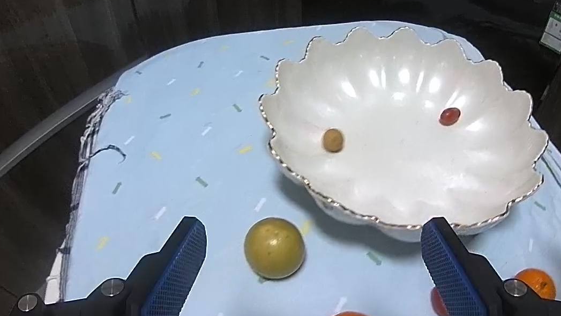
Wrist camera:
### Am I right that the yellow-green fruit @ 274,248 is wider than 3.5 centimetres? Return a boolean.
true

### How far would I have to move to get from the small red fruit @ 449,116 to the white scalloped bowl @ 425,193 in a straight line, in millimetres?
111 millimetres

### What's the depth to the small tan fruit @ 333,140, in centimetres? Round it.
33 centimetres

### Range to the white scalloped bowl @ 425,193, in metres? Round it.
0.30 metres

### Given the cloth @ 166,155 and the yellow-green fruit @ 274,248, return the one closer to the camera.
the yellow-green fruit

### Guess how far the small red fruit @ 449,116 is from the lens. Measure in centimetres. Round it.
36 centimetres

